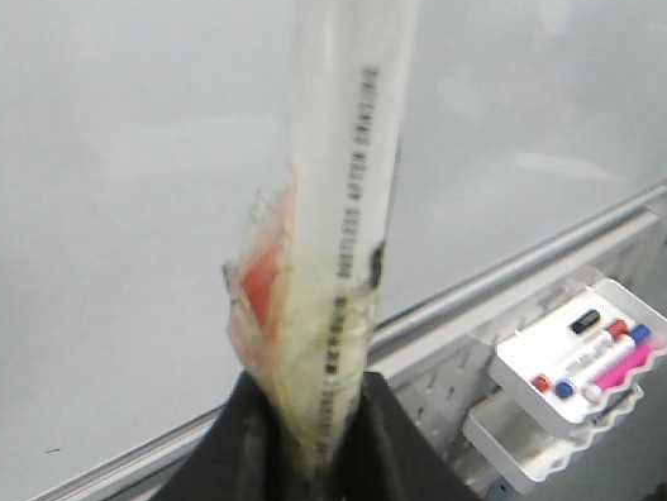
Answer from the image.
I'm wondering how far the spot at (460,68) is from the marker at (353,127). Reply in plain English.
About 23 cm.

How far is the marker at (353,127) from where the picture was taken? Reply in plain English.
Around 7 cm.

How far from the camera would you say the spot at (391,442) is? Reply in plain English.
9 cm or so.

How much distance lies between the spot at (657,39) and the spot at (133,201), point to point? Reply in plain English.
The distance is about 36 cm.

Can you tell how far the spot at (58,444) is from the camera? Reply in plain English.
25 cm from the camera.

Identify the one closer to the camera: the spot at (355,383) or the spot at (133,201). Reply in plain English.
The spot at (355,383) is closest.

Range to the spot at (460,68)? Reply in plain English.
That's 28 cm.

